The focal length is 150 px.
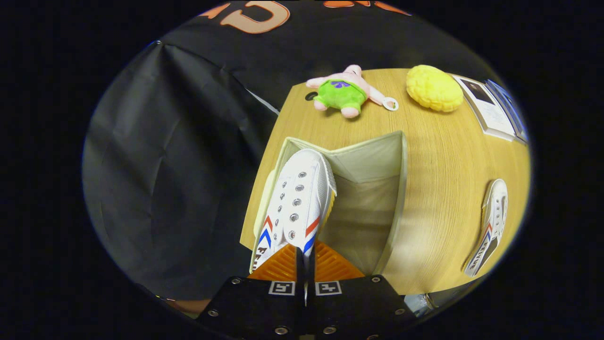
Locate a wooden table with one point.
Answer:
(439, 198)

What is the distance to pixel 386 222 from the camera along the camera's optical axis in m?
0.275

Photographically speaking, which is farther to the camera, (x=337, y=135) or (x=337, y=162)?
(x=337, y=135)

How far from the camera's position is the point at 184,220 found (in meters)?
0.440

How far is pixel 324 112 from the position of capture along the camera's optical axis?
44.9 cm

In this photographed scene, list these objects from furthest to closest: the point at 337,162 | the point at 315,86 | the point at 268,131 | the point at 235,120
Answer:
1. the point at 268,131
2. the point at 235,120
3. the point at 315,86
4. the point at 337,162

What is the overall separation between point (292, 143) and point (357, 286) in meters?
0.216

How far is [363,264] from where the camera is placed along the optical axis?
0.874 feet

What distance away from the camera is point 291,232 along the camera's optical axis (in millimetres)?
127

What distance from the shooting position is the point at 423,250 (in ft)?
0.704

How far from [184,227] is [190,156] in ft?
1.065

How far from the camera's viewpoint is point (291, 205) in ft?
0.465

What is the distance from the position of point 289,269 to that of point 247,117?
748mm

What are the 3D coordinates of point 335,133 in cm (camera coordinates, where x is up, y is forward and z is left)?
(13.4, 40.7, -8.0)

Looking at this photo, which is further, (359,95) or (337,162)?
(359,95)

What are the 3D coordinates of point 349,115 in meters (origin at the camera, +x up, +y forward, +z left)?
(0.167, 0.338, -0.105)

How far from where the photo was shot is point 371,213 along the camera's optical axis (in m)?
0.299

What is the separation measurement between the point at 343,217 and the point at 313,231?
0.226m
